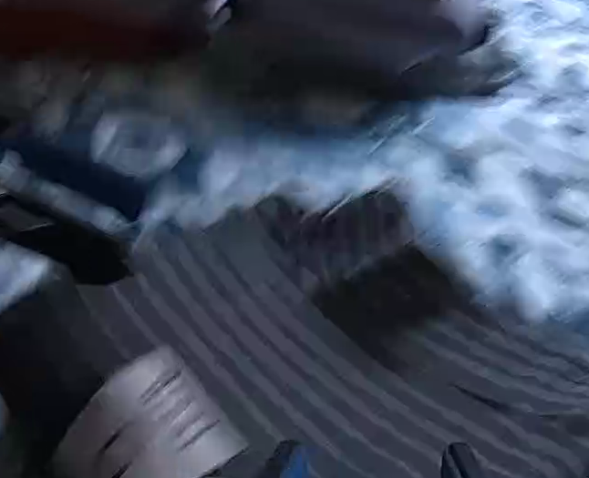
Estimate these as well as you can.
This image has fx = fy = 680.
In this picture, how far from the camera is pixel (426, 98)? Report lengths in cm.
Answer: about 53.3 cm
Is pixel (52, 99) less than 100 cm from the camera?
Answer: yes
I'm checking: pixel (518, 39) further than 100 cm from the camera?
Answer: no
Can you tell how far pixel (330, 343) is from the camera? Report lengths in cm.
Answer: about 21.8 cm
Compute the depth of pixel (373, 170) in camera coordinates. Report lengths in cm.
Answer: about 44.2 cm
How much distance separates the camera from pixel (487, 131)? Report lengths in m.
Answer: about 0.495 m
